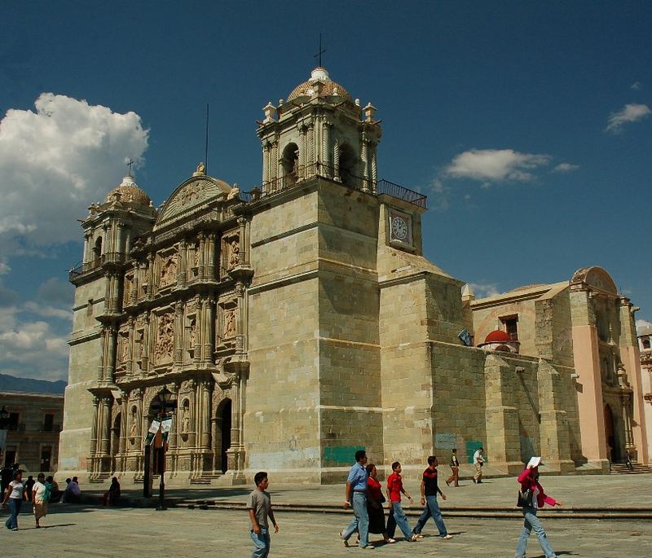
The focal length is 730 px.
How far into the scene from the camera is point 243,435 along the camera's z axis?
30.3 meters

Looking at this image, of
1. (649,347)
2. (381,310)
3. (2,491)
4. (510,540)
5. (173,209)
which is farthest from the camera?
(649,347)

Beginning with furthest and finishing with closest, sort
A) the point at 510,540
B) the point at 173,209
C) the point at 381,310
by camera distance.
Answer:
the point at 173,209 > the point at 381,310 > the point at 510,540

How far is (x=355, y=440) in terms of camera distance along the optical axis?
27984mm

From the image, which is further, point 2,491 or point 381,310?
point 381,310

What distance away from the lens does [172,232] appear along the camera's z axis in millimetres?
38062

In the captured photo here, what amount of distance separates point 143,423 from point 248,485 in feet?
34.0

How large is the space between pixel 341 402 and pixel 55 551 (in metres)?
16.6

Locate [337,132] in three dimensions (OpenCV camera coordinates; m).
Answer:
(0.52, -6.47, 32.09)

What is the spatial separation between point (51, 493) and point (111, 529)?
10.0 metres

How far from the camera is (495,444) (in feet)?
96.7

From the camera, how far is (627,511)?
14.1m

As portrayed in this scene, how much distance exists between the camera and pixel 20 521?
18.2m

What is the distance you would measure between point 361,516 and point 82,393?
34610 mm

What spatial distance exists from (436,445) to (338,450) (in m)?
3.68

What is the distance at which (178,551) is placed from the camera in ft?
39.1

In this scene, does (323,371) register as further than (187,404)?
No

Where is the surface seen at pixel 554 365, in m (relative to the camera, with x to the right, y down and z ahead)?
(10.74, 4.06, 34.19)

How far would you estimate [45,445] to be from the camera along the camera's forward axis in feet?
196

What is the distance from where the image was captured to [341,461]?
27281 millimetres

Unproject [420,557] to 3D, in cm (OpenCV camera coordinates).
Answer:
(140, 411, 1074)

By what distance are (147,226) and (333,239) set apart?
18.8 m

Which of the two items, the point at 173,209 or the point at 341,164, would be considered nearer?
the point at 341,164
